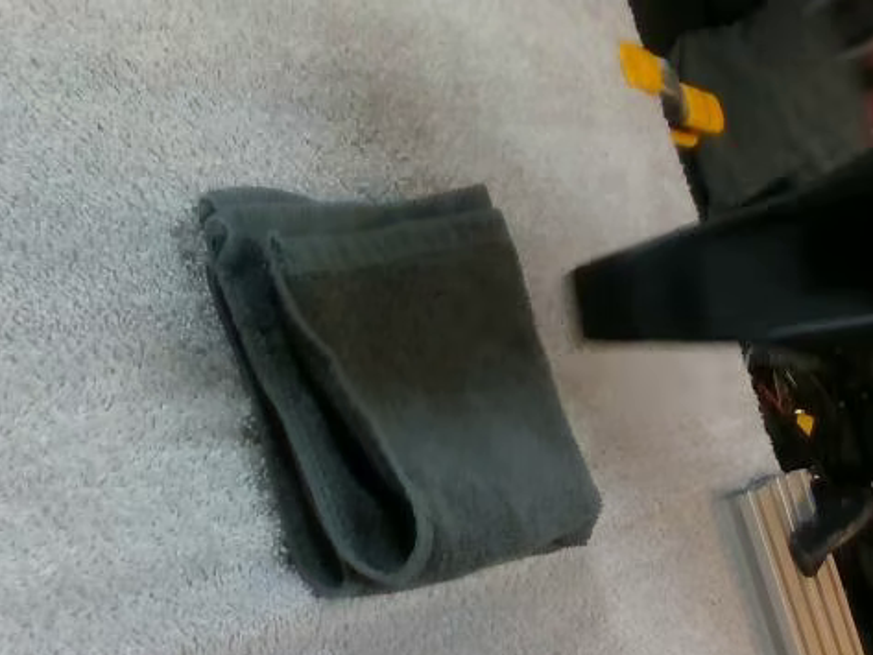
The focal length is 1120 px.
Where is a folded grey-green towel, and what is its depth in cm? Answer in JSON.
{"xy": [408, 395], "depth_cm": 40.1}
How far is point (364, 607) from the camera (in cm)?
38.3
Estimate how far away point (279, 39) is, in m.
0.430
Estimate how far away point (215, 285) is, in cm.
37.4
